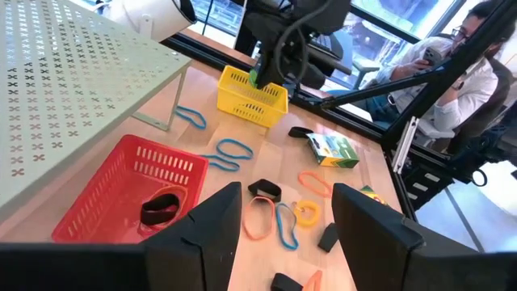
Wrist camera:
the red basket at pixel (144, 166) offset from gripper (L/R): Left: 17.2 cm.
gripper advance to level with the red basket at pixel (144, 166): 23.2 cm.
